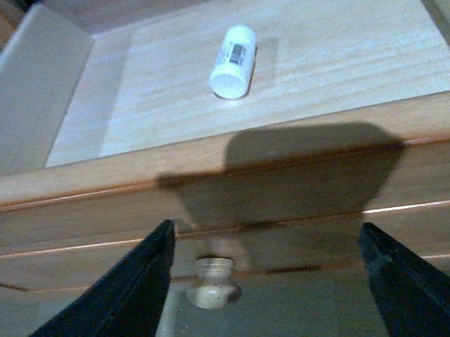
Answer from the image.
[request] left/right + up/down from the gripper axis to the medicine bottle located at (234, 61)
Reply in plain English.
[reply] The alignment correction needed for the medicine bottle located at (234, 61) in the end effector's frame is 1.0 centimeters left and 2.0 centimeters up.
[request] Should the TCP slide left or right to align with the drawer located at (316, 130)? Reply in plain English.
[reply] In the photo, the drawer located at (316, 130) is found to the right of the gripper.
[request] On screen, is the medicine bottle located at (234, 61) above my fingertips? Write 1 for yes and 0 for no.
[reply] 1.
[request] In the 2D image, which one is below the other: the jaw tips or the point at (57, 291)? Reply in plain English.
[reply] The point at (57, 291) appears below the jaw tips in the 2D image.
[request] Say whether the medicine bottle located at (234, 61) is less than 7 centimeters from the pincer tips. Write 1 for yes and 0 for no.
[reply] 0
